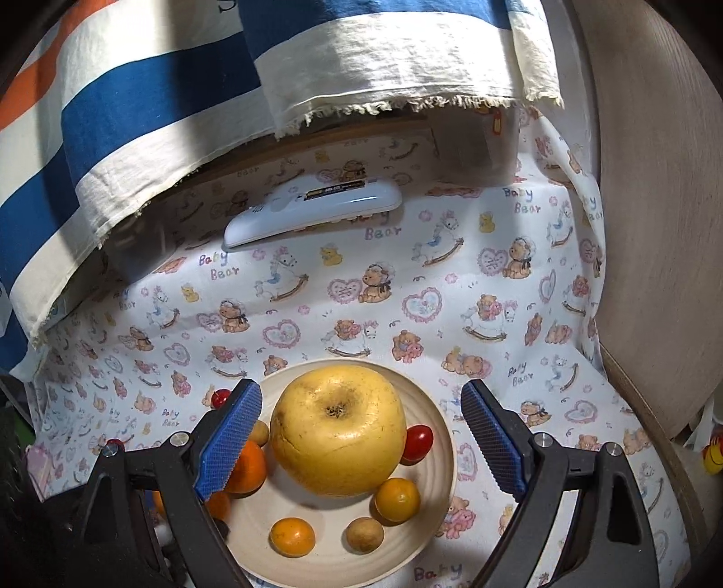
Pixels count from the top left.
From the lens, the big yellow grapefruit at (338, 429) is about 14 cm away.
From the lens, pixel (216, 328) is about 24 cm away.
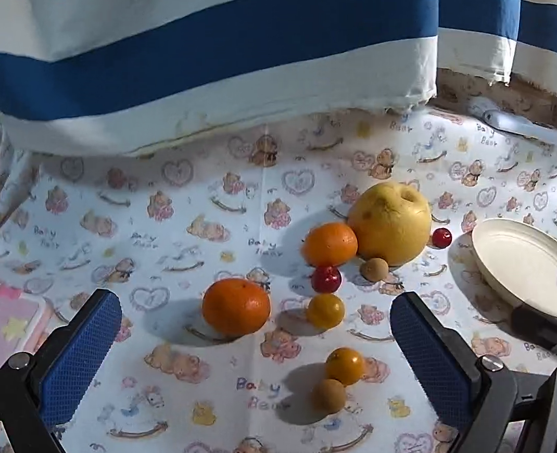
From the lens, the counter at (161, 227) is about 34 cm away.
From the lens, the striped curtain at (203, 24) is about 21 cm away.
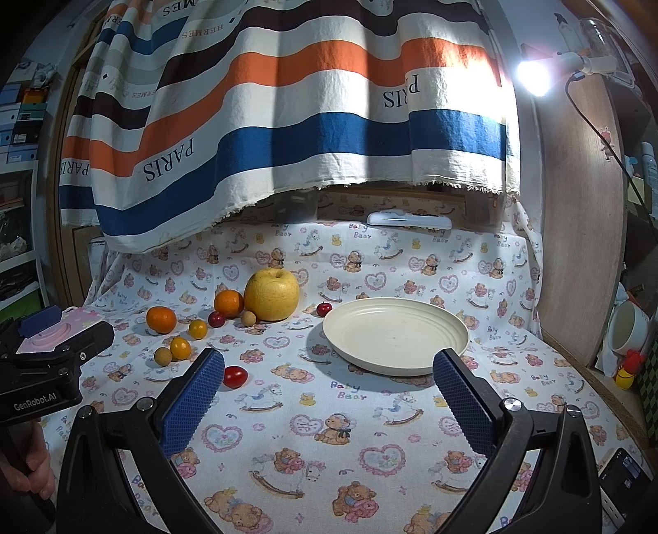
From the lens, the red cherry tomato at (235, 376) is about 23 cm away.
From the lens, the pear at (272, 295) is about 36 cm away.
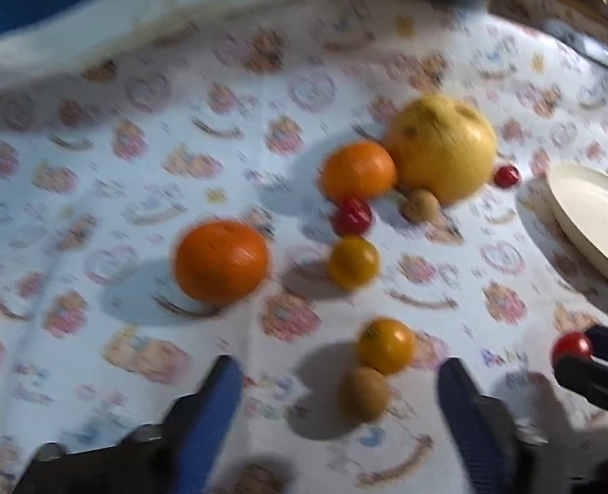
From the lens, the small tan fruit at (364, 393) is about 14 cm away.
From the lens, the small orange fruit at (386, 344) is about 15 cm away.
